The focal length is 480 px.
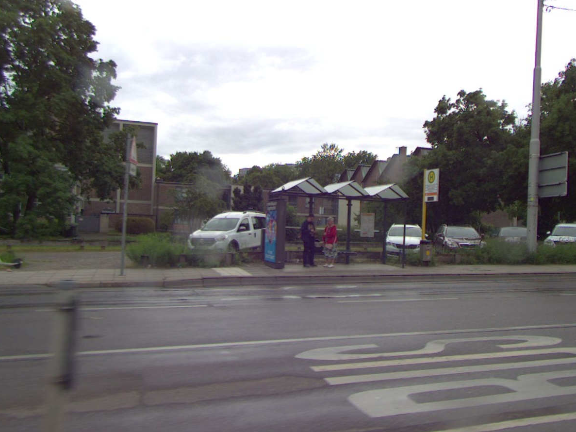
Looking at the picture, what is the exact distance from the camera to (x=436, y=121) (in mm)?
37303

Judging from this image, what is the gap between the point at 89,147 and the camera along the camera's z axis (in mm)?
37013

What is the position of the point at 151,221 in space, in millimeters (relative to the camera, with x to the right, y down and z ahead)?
(-17292, 656, 60385)

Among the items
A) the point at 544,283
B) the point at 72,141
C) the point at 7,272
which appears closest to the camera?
the point at 7,272

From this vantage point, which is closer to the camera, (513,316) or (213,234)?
(513,316)

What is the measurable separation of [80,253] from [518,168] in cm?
2723

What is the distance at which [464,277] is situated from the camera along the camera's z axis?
1482 cm

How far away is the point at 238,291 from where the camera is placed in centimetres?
1088

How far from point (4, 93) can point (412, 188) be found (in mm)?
31879

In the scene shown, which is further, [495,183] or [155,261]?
[495,183]

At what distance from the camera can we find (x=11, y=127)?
32.6 meters

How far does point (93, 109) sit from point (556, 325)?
113 feet

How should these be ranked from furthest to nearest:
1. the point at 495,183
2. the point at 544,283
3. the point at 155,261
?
the point at 495,183
the point at 155,261
the point at 544,283

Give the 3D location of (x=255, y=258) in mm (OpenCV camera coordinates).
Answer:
(-1162, 1437, 16848)

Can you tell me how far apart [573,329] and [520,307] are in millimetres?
2029

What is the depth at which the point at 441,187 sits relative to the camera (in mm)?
40343

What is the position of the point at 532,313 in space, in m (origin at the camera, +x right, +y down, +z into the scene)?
(4.35, 1.67, 8.53)

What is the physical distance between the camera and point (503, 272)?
15.6m

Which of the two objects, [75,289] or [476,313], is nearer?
[476,313]

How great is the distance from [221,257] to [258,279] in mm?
3068

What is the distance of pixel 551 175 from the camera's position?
18819 mm

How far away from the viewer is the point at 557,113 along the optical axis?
2966 cm

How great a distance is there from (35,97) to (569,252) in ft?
116
